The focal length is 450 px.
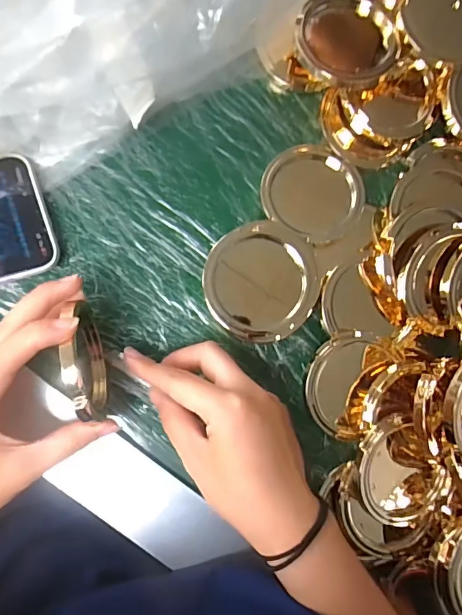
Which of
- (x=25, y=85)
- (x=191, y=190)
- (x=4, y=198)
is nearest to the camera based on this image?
(x=25, y=85)

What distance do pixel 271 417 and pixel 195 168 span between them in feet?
0.593

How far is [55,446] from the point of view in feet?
0.819

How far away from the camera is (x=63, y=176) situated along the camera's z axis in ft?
0.997

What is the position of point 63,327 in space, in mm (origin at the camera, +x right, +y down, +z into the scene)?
(-84, 10, 225)

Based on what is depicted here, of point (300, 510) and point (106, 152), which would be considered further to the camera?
point (106, 152)

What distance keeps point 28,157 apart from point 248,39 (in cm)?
17.1

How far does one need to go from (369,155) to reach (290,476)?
0.791ft

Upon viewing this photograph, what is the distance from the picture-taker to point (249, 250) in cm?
28.9

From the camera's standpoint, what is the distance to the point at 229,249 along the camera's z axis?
0.941ft

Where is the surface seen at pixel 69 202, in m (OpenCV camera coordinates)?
(-0.110, -0.071, 0.305)

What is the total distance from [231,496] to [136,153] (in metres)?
0.232

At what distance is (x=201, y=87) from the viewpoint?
0.317 meters

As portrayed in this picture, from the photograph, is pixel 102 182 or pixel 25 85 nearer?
pixel 25 85

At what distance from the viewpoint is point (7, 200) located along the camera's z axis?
287 mm

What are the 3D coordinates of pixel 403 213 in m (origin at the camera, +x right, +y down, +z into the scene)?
(0.109, -0.059, 0.282)

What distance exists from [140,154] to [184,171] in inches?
1.27

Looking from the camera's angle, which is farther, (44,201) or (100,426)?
(44,201)

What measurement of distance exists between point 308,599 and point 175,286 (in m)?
0.203

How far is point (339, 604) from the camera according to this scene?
0.783 feet

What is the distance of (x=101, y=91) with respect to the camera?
25.9cm

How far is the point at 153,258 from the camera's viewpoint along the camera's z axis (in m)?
0.310

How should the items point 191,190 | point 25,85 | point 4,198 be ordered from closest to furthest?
point 25,85 → point 4,198 → point 191,190
